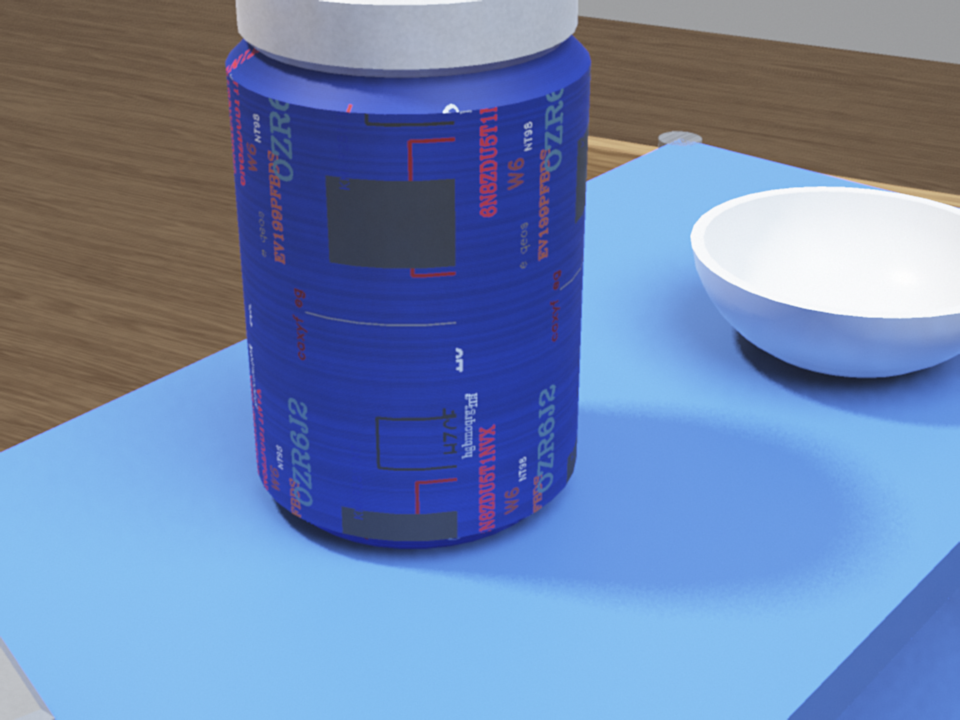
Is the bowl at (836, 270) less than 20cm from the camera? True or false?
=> False
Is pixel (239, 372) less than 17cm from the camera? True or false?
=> False
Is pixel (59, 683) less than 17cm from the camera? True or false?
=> False
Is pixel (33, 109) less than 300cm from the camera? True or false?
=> False
